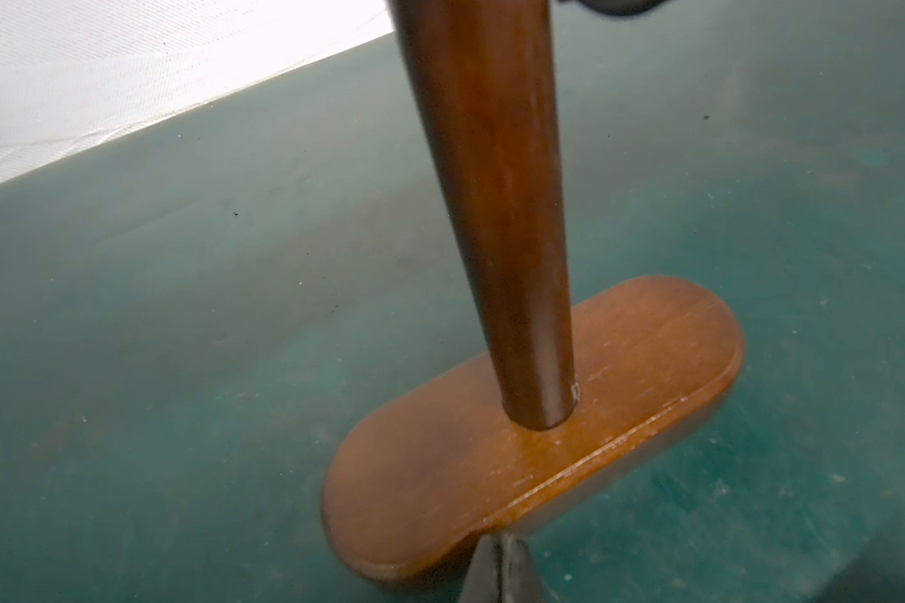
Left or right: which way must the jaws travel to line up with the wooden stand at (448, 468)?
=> left
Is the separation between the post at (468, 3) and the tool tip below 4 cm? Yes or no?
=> no
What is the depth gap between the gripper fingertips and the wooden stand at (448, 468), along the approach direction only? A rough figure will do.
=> approximately 2 cm
